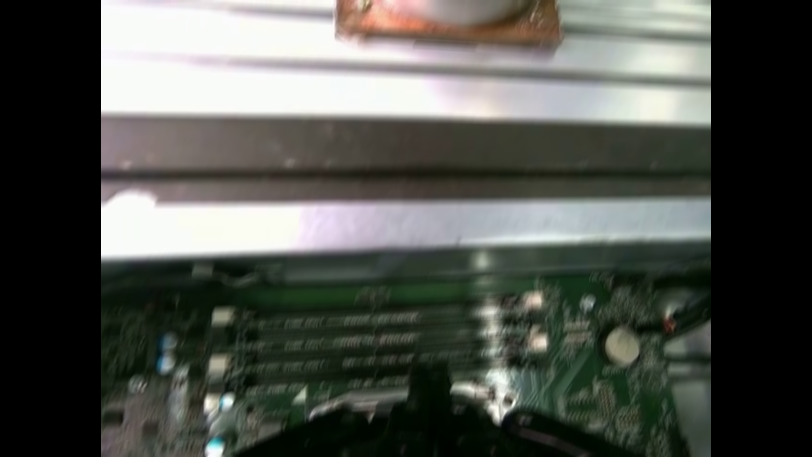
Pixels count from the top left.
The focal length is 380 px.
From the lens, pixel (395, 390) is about 18.5 centimeters away.
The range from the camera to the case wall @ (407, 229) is 5.1 centimeters.
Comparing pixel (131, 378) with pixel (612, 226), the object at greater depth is pixel (131, 378).
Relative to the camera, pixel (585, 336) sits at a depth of 20.6 centimeters.
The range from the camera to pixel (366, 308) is 19.2 centimeters.
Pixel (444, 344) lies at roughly 19.3 centimeters from the camera.
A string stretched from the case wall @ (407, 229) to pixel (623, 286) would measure 21.0 centimeters.
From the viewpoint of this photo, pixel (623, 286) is 21.6 centimeters away.
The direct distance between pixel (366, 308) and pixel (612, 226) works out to 15.1 centimeters.
